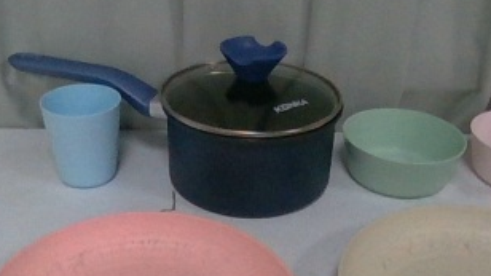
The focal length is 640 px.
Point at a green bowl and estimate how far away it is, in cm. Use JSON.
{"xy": [399, 144], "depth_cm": 67.6}
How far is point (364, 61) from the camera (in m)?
0.660
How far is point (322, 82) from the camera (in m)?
0.611
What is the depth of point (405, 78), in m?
0.678
